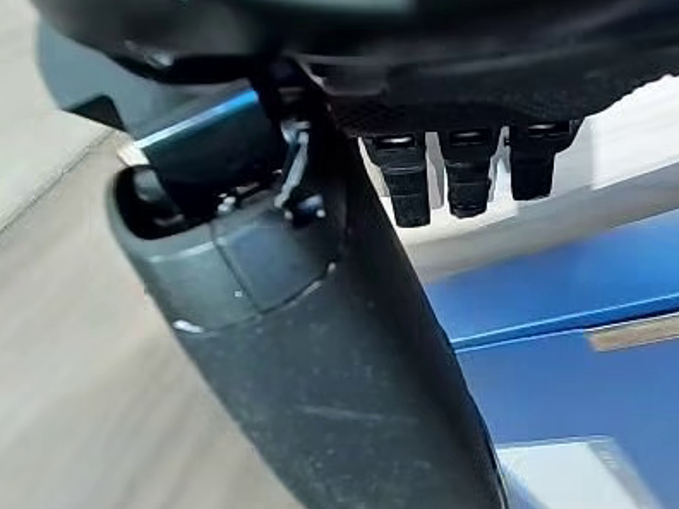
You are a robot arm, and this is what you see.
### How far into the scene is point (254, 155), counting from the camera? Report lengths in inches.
about 2.4 inches

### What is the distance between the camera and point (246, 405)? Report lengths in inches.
about 2.7 inches

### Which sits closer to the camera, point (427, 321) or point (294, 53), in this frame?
point (294, 53)

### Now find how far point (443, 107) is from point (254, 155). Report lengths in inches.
about 1.0 inches

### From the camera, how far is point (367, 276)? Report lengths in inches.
about 2.6 inches

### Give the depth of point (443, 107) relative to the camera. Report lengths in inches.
about 2.6 inches

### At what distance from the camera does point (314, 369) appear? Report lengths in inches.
about 2.6 inches

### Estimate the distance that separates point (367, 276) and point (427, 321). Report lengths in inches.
about 0.6 inches

